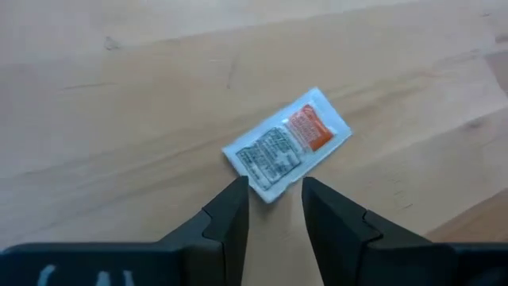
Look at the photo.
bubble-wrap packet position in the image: No bubble-wrap packet in view
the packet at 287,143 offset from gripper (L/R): Right 0.5 centimeters
